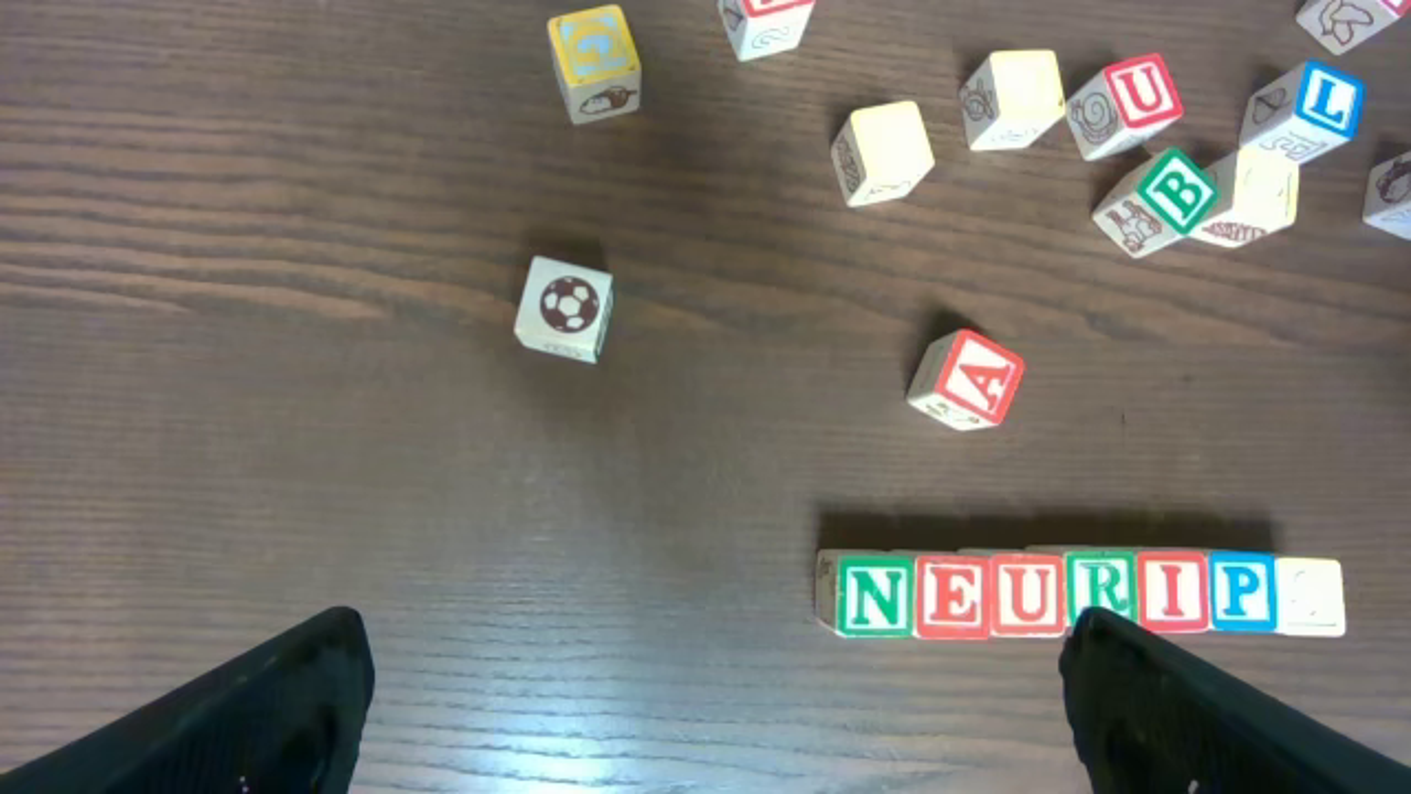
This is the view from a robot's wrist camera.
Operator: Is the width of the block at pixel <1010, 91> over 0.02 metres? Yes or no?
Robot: yes
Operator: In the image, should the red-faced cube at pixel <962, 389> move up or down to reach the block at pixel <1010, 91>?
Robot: up
